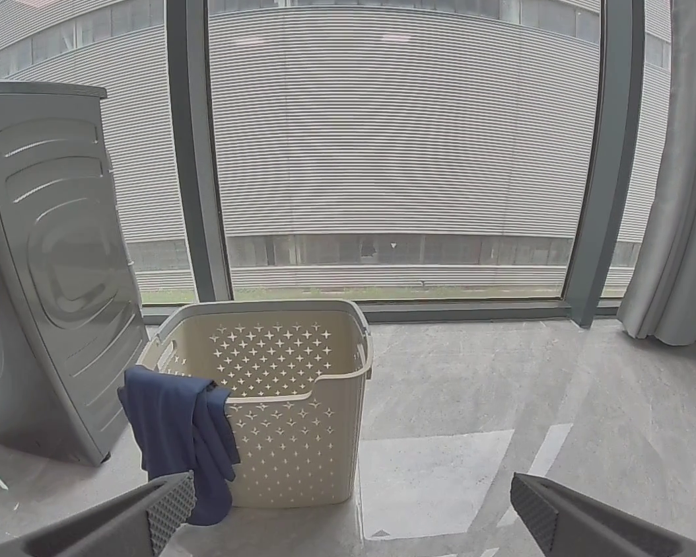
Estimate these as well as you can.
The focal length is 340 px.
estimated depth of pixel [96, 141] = 668 millimeters.
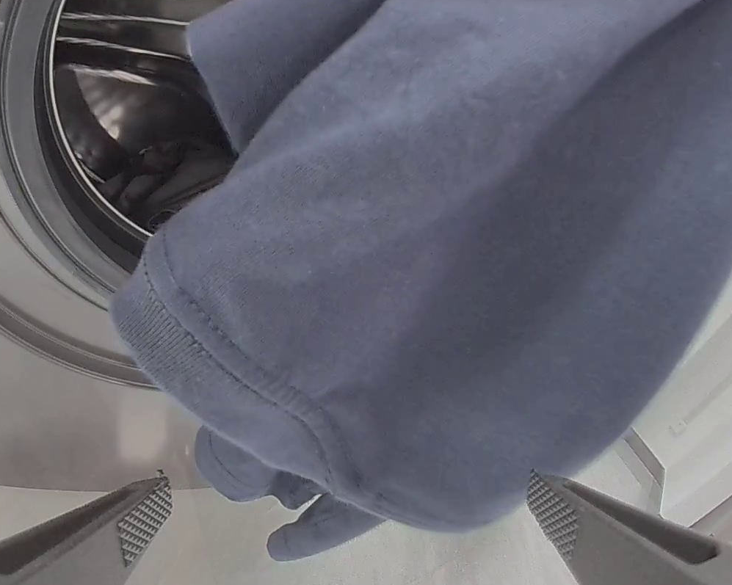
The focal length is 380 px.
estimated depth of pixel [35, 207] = 156 millimeters.
